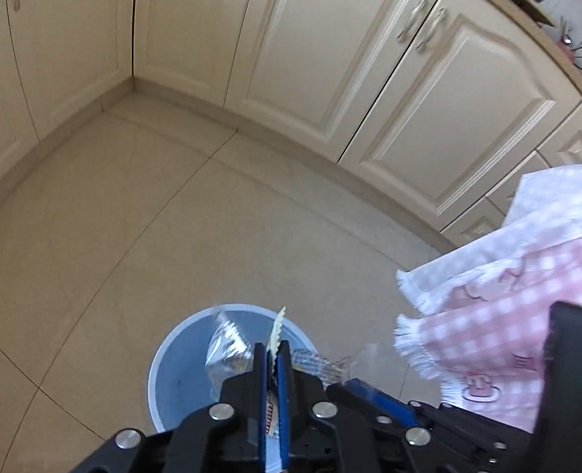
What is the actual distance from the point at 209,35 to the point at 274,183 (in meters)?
0.499

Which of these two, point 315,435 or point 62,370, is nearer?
point 315,435

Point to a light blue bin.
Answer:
(188,389)

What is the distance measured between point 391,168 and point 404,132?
13.2cm

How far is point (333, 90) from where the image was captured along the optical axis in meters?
0.729

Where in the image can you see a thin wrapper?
(278, 326)

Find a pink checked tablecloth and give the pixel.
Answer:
(558, 292)

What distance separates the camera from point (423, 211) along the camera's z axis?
89.3cm

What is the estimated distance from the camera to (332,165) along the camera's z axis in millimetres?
921

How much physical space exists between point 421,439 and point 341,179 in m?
0.930

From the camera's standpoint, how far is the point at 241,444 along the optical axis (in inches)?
2.49

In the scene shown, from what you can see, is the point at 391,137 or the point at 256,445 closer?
the point at 256,445

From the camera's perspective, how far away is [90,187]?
2.281ft

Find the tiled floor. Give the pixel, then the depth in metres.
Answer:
[96, 243], 0.625 metres

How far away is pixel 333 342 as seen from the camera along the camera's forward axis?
693 mm

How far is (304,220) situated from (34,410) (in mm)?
855

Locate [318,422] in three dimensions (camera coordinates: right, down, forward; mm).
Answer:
(8, 50, 70)

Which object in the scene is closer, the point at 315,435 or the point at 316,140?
the point at 315,435

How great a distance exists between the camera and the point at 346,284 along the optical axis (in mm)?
792

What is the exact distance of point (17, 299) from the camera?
1.567 feet

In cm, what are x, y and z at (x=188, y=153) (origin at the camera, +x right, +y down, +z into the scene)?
(-30.7, -26.1, 85.9)
